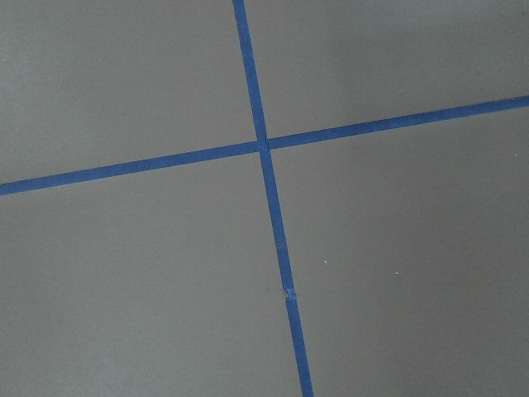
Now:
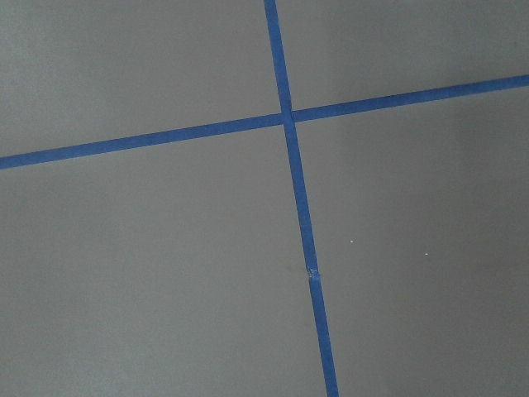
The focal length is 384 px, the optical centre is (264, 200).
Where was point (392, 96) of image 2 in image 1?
[362, 124]
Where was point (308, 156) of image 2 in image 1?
[283, 181]
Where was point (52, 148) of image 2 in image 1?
[38, 176]
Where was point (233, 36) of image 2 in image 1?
[211, 69]
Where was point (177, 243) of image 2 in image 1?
[159, 266]
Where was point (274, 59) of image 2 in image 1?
[250, 90]
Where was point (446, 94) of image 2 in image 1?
[413, 121]
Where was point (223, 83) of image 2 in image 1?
[202, 113]
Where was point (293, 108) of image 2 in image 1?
[268, 136]
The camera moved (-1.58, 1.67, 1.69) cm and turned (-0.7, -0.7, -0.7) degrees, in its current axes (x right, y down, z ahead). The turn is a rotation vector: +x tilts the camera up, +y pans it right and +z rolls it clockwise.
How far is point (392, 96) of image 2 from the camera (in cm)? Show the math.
Match in image 1: (362, 124)
Lens distortion: small
Corrected for the turn = (362, 124) rotated by (0.7, 0.7, 0.7) degrees = (368, 120)
Disparity in x = 368 - 392 = -24 px
Pixels from centre = 368 - 264 = 104 px
Depth = (focal length * move right - pixels from centre * move ahead) / disparity = (384 * (-1.58) - 104 * 1.69) / (-24) = (-606.72 - 175.76) / (-24) = -782.48 / (-24) = 32.6 cm
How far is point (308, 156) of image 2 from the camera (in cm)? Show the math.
Match in image 1: (283, 181)
Lens distortion: small
Corrected for the turn = (283, 181) rotated by (0.7, 0.7, 0.7) degrees = (288, 177)
Disparity in y = 177 - 156 = 21 px
Pixels from centre = 177 - 200 = -23 px
Depth = (focal length * move down - pixels from centre * move ahead) / disparity = (384 * 1.67 - (-23) * 1.69) / 21 = (641.28 - (-38.87)) / 21 = 680.15 / 21 = 32.4 cm
